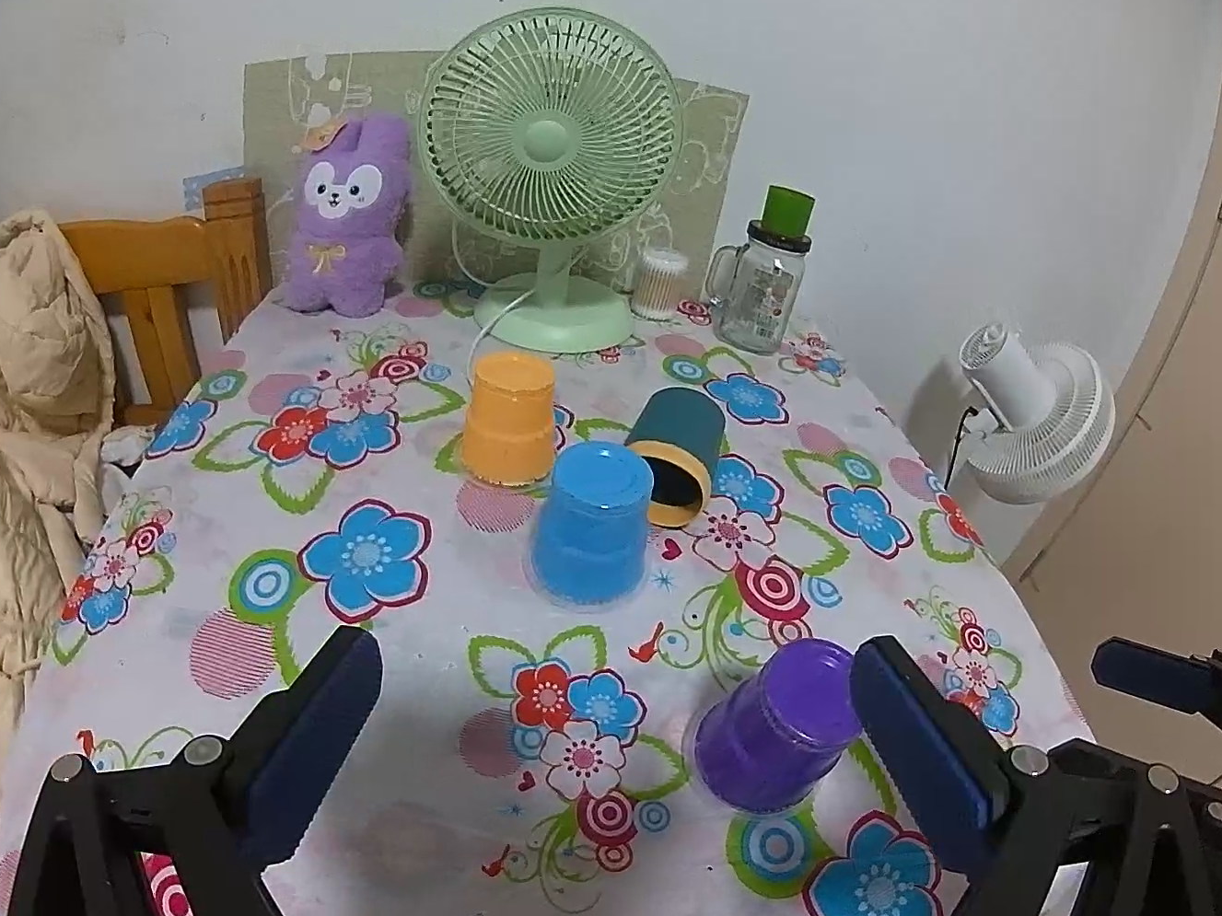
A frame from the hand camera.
more distant of the blue cup at (592, 526) / the purple cup at (761, 750) ... the blue cup
the orange cup at (510, 413) width across ... 5.9 centimetres
breadth of the blue cup at (592, 526) ... 6.0 centimetres
